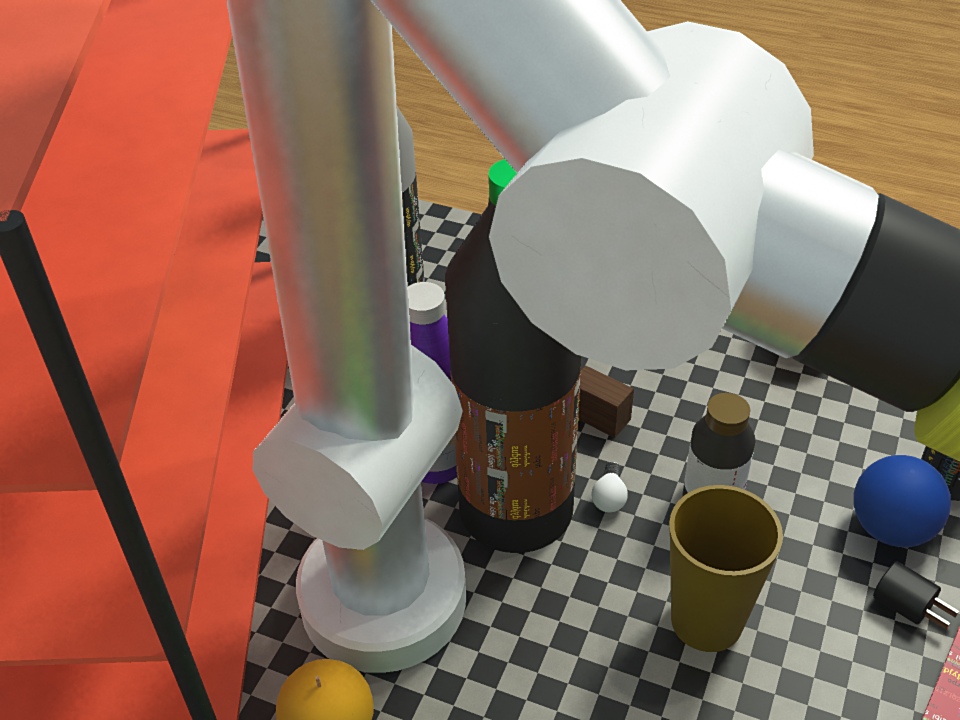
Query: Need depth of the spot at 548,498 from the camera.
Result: I'd say 0.816m.
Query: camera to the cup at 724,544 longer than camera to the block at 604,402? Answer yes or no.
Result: no
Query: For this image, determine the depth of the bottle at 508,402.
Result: About 0.738m.
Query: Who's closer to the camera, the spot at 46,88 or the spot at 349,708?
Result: The spot at 46,88 is closer to the camera.
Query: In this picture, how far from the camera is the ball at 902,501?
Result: I'd estimate 0.804m.
